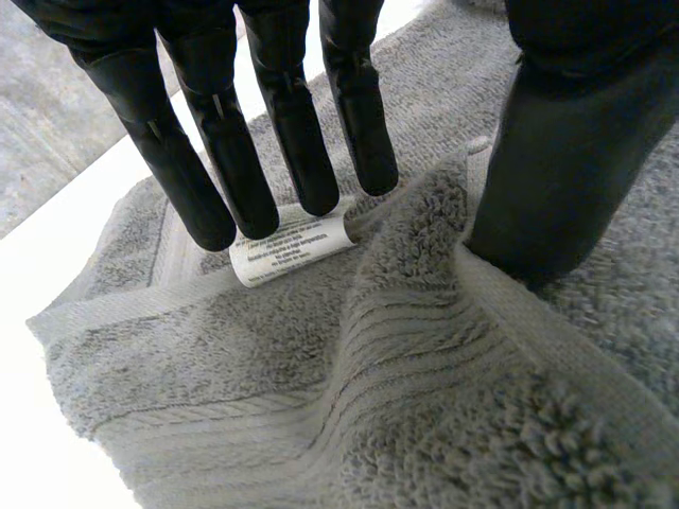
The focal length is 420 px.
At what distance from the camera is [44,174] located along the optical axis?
532 mm

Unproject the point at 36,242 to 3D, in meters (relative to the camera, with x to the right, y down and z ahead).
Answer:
(-0.308, -0.016, 0.418)

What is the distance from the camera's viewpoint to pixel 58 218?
0.441m

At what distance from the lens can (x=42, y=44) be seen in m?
0.511

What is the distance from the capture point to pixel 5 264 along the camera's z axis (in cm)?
41.4

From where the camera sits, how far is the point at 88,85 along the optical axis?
0.551 meters

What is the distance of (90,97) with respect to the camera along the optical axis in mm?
555

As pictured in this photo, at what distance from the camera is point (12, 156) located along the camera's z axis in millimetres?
507

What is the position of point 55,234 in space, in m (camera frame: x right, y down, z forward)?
(-0.280, -0.023, 0.405)

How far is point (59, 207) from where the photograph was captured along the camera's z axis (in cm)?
47.7

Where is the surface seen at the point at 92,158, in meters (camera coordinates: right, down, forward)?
(-0.340, -0.137, 0.568)

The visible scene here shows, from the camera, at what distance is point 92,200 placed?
420 millimetres
